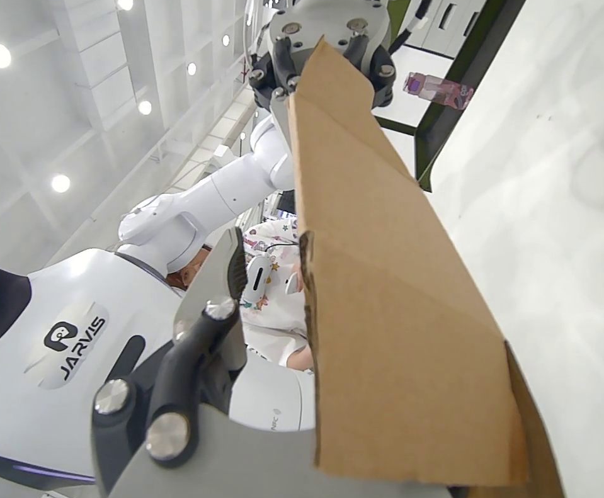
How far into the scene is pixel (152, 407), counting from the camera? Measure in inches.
2.5 in
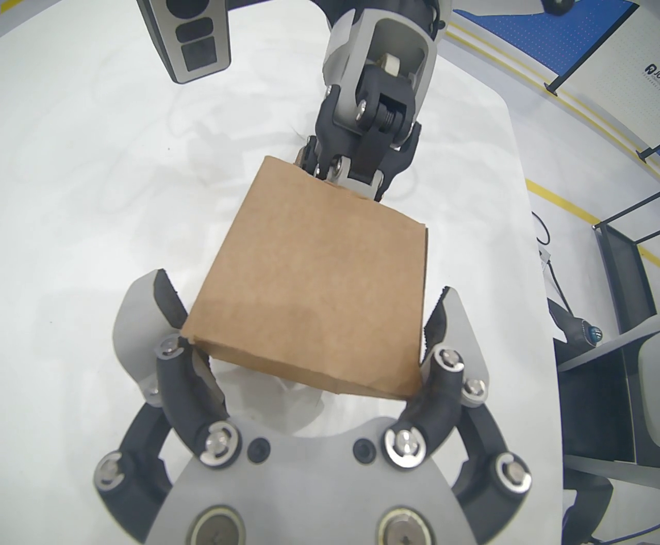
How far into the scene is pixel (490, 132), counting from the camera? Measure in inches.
13.8 in
